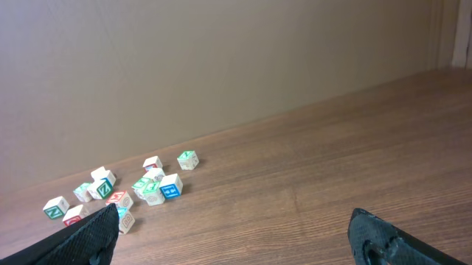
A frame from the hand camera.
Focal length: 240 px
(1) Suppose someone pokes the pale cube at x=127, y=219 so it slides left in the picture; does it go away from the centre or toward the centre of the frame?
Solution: Away from the centre
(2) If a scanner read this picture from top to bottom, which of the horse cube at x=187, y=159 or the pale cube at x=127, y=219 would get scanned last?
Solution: The pale cube
